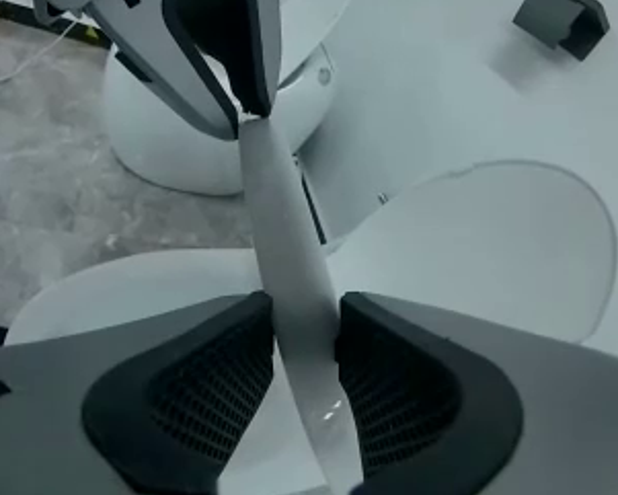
<question>I'd like the distance from the camera to the toilet seat located at (491, 249). Report lengths in cm. A rough figure will do. Just the number.</question>
<answer>40</answer>
<question>From the camera's point of view, which is nearer: the point at (185, 175) or the point at (495, 62)?</question>
<answer>point at (495, 62)</answer>
<question>distance camera the point at (391, 391)
Report lengths in cm. A rough figure will do. Just the number.</question>
<answer>9</answer>
<question>camera to the point at (514, 311) distance pls
Report lengths in cm. A rough figure will do. Just the number.</question>
<answer>37</answer>
<question>Is the camera more than 80 centimetres away from the point at (528, 319)?</question>
<answer>No.</answer>
<question>Looking at this photo, what's the depth of the point at (175, 208)? Report lengths in cm. A rough figure will do. Just the number.</question>
<answer>96</answer>
